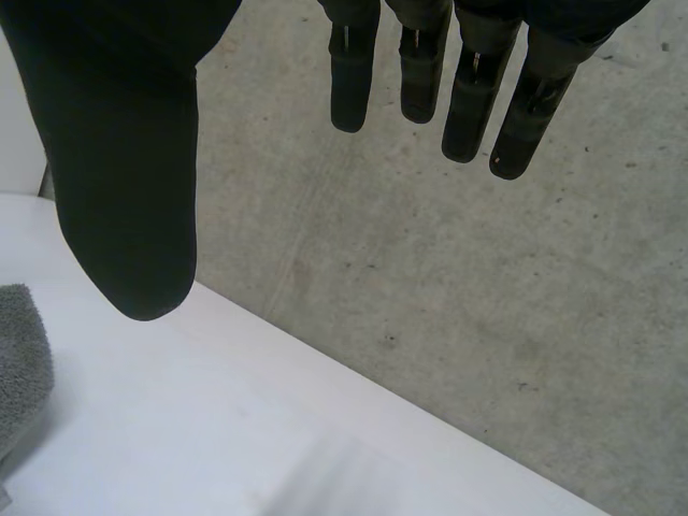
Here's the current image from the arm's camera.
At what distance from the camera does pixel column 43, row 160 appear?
Approximately 85 cm.
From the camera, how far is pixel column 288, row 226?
Approximately 72 cm.
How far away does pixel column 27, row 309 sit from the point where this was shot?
Approximately 33 cm.
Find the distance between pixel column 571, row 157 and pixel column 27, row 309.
Approximately 64 cm.
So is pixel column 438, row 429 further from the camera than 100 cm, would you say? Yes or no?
No.
